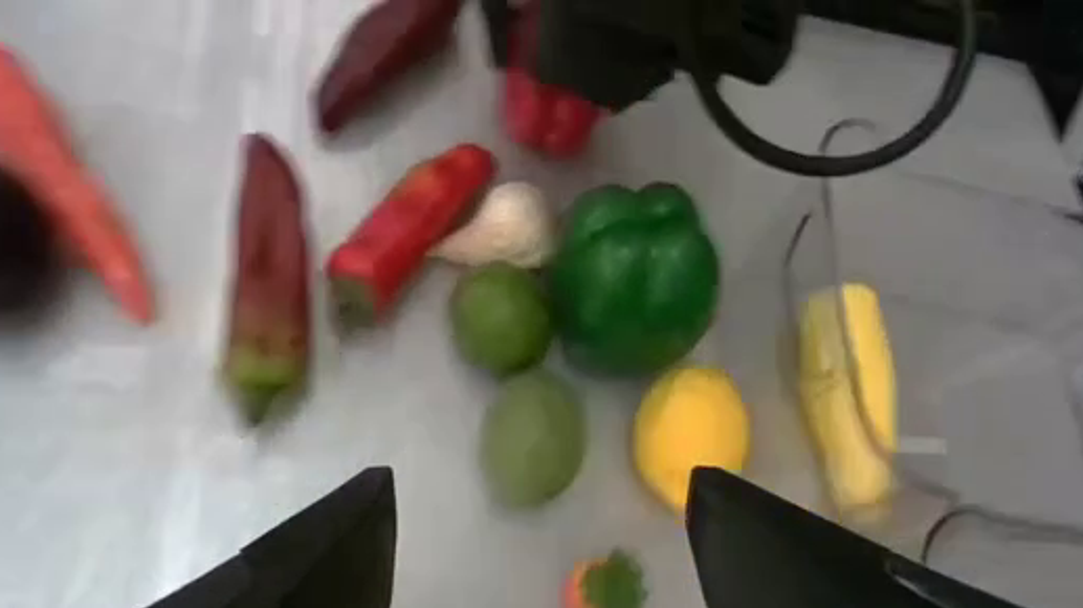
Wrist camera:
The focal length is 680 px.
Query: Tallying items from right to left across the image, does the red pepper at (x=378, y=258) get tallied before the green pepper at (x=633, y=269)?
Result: no
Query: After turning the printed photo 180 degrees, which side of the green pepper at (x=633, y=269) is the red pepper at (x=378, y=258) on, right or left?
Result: right
